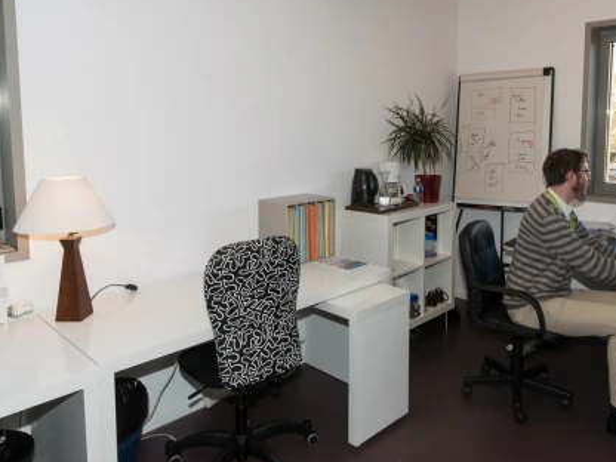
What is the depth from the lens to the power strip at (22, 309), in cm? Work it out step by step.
Edges: (7, 311), (33, 308)
Actual span across the view ≈ 10.8 cm
Span in the image = √((33 - 7)² + (311 - 308)²) = 26 px
Focal length ≈ 530 px
Depth = focal length · actual span / span in the image = 530 · 10.8 / 26 = 220.2 cm
